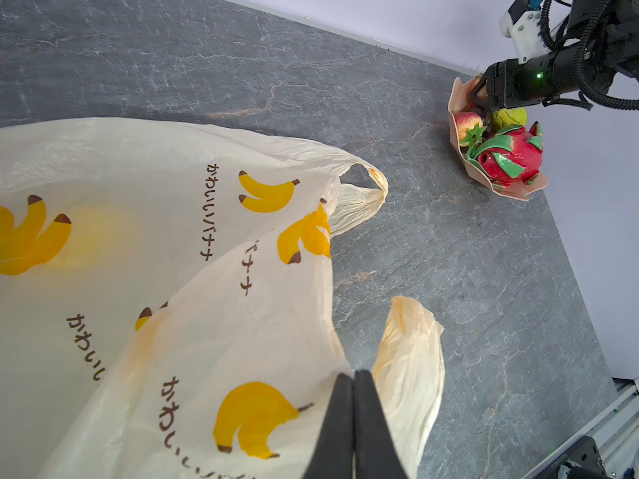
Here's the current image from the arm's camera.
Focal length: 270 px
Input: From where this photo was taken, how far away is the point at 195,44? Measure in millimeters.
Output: 377 mm
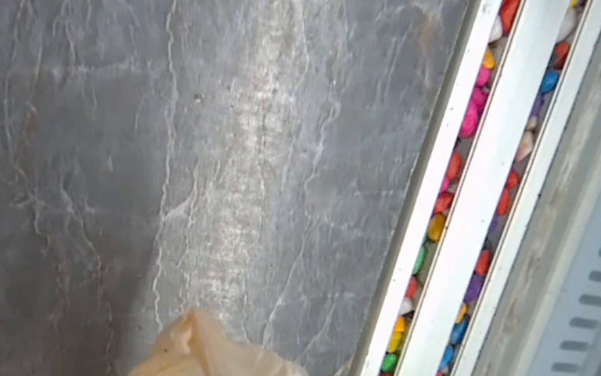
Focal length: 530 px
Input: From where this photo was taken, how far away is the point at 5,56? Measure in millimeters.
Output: 143 mm
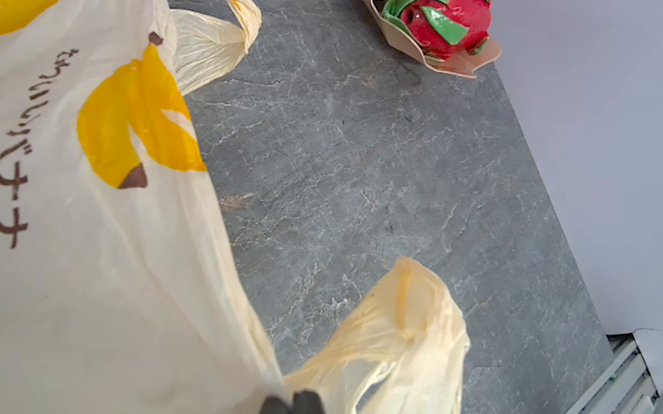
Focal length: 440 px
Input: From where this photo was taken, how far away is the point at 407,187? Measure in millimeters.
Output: 507 mm
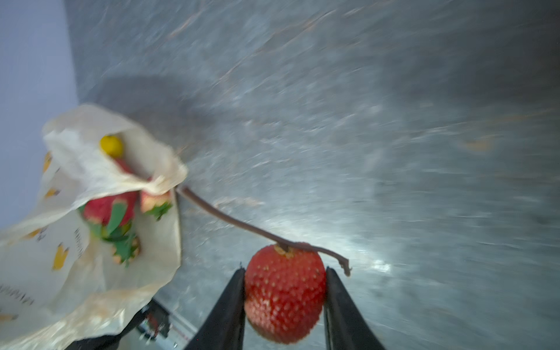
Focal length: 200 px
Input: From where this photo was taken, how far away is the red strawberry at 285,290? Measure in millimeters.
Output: 74 mm
